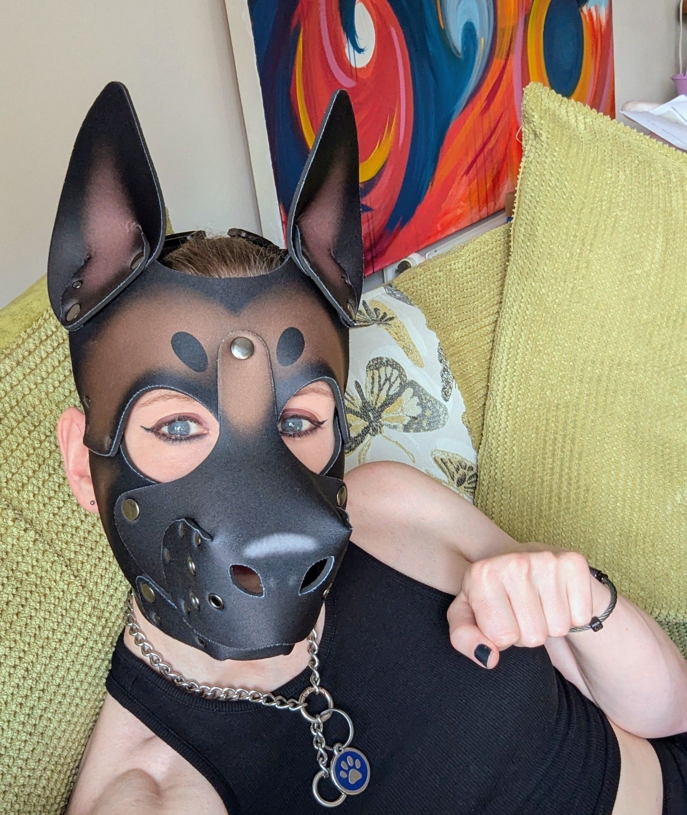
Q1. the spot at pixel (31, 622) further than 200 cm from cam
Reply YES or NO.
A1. NO

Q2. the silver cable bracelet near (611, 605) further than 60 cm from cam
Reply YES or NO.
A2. YES

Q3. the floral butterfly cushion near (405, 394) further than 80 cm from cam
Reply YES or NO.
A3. YES

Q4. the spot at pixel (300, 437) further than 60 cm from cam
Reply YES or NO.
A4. YES

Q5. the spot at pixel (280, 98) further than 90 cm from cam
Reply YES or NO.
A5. YES

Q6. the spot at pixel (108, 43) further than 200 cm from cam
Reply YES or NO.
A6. NO

